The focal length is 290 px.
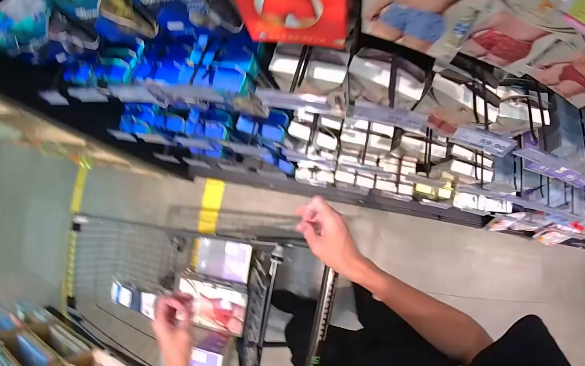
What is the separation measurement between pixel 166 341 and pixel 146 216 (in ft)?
4.11

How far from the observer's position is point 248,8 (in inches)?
12.52

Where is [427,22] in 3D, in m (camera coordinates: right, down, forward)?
(0.156, -0.198, 0.288)

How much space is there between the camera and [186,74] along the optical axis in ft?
1.62

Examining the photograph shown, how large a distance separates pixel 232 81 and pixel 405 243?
112.5cm

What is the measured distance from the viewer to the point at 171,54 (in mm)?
520

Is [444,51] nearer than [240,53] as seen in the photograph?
Yes

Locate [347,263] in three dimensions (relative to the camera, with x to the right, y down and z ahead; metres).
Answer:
(0.075, 0.109, 0.386)

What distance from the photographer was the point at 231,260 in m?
0.82

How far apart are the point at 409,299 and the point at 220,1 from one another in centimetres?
47.7

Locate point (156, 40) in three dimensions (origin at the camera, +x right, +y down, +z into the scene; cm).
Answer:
(-29.4, -30.7, 52.9)

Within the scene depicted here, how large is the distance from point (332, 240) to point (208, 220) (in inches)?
45.95

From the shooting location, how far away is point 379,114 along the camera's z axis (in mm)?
395

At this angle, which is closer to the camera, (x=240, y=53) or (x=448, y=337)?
(x=448, y=337)

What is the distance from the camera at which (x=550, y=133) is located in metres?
0.40

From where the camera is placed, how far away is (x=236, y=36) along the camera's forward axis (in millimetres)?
483

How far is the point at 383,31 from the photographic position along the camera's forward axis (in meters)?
0.35

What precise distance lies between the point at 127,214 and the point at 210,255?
3.306 feet

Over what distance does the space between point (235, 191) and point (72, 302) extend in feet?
3.04

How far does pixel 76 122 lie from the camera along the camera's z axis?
95.5 centimetres
